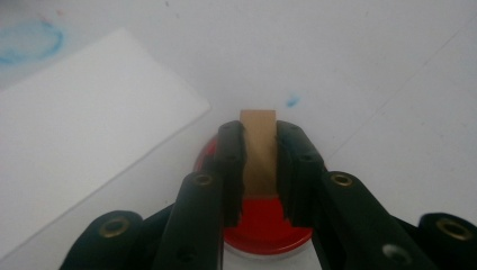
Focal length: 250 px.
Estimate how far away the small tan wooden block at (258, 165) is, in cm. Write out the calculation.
True size: about 3.7 cm
Endpoints: (258, 110), (259, 198)
Size in pixels = sqrt((259 - 258)^2 + (198 - 110)^2) = 88 px
Depth = focal length * true size / size in pixels = 250 * 3.7 / 88 = 10.5 cm
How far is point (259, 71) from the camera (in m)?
0.189
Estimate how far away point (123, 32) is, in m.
0.200
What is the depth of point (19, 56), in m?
0.184
